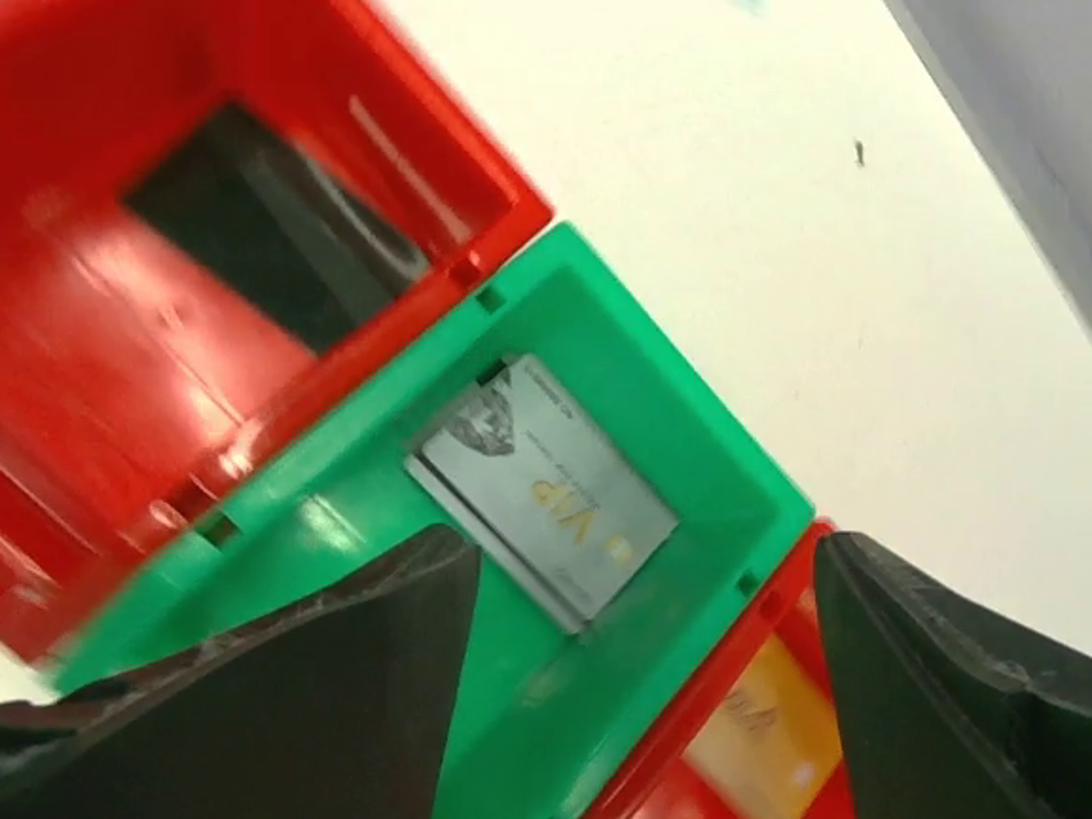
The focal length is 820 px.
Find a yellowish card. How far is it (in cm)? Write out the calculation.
Pixel: (766, 746)
Edge pixels: (728, 803), (815, 687)
Apparent size = √((815 - 728)² + (803 - 687)²) = 145 px
True size ≈ 5.7 cm
Depth = focal length × true size / apparent size = 820 × 5.7 / 145 = 32.2 cm
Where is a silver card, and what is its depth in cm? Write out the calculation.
Pixel: (520, 467)
Edge pixels: (461, 402), (631, 576)
Apparent size = √((631 - 461)² + (576 - 402)²) = 243 px
True size ≈ 8.9 cm
Depth = focal length × true size / apparent size = 820 × 8.9 / 243 = 30.0 cm
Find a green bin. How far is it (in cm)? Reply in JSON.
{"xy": [565, 694], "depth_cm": 27.1}
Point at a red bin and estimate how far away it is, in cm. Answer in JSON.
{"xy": [86, 385], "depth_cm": 26.0}
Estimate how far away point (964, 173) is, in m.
0.421
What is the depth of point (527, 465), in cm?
29.6
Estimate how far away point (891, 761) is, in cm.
10.4
